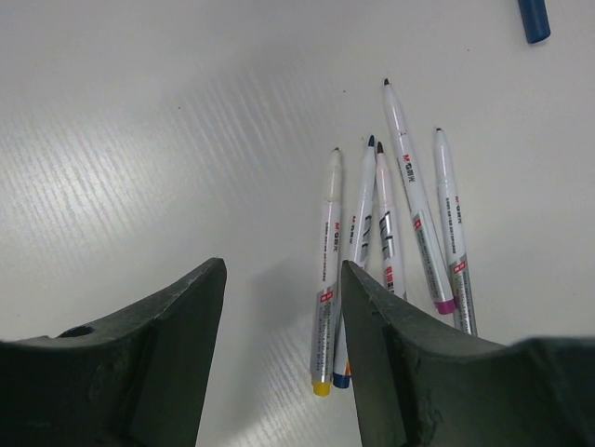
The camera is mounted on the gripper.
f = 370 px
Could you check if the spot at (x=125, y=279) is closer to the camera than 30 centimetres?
Yep.
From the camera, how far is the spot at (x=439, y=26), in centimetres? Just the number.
20.6
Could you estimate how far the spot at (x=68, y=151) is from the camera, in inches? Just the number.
7.2
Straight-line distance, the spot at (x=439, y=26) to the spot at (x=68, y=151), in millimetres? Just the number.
213
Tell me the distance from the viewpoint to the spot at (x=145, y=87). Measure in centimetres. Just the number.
18.8
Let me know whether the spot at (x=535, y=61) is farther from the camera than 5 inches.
Yep.
